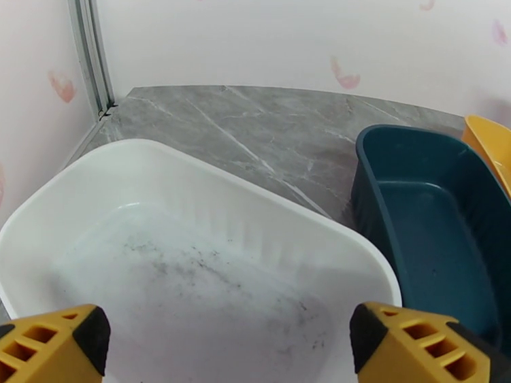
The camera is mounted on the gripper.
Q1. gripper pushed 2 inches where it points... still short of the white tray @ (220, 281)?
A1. Yep.

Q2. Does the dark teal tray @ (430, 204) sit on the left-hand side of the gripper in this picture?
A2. Nope.

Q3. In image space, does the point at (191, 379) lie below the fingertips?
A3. Yep.

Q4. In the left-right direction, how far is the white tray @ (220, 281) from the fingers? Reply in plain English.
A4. Lining my fingers up with the white tray @ (220, 281) takes a sideways move of 0.4 inches to the left.

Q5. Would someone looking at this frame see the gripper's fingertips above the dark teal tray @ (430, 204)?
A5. Nope.

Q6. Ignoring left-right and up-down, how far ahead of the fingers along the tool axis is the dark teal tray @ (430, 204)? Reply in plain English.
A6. Along the gripper's pointing direction, the dark teal tray @ (430, 204) lies ahead of the fingertips by 5.7 inches.

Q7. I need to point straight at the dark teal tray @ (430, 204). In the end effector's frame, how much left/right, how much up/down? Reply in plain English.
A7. The alignment correction needed for the dark teal tray @ (430, 204) in gripper coordinates is 8.1 inches to the right and 1.8 inches down.

